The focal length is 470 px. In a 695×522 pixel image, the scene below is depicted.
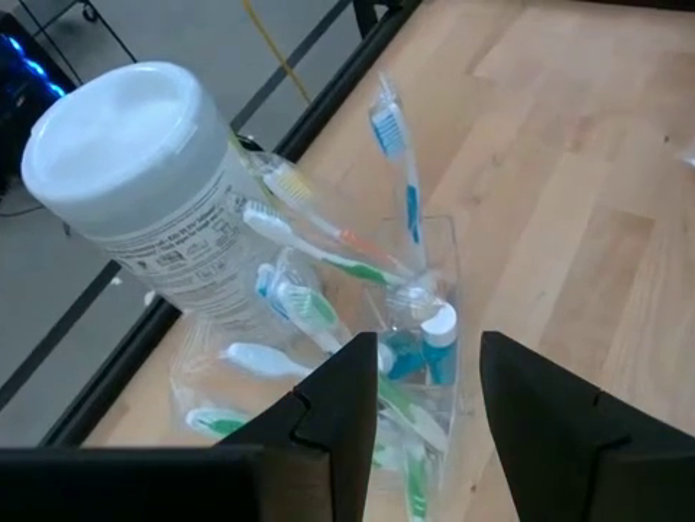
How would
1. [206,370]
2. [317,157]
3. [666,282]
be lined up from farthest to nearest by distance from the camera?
[317,157], [206,370], [666,282]

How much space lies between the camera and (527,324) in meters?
0.35

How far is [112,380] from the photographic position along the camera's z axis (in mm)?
413

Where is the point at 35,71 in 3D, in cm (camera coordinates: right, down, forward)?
(-130.9, -79.5, 207.1)

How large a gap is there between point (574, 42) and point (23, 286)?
200.0cm

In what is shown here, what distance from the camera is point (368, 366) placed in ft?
0.28

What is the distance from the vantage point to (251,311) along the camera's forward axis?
1.116ft

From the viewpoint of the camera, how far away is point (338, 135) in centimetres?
51.6

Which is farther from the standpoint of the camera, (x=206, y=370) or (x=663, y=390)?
(x=206, y=370)

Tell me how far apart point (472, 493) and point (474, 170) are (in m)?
0.28

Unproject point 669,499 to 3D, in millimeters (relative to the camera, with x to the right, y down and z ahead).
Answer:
(32, 24, 43)

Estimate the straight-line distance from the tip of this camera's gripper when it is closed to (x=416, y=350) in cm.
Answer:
21.1

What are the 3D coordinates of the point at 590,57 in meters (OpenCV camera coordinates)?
(0.257, -0.216, 0.477)

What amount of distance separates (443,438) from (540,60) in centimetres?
41.0

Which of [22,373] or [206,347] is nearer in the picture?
[206,347]

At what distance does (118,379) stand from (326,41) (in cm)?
199.5

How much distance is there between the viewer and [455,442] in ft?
1.05

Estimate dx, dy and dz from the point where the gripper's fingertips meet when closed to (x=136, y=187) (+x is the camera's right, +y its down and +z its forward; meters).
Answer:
(-0.120, -0.056, 0.127)

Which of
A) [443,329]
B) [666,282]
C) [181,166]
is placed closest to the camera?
[181,166]

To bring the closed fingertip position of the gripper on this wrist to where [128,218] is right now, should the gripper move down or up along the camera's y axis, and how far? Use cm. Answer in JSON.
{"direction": "up", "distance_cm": 4.2}

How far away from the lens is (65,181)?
240 mm

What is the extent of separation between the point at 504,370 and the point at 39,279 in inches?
82.78

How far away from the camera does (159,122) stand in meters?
0.24

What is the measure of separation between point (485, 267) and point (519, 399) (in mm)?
318

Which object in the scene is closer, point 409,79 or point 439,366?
point 439,366

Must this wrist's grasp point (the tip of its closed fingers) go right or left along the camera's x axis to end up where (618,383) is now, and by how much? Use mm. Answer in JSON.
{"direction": "right", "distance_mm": 170}

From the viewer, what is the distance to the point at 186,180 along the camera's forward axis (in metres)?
0.25
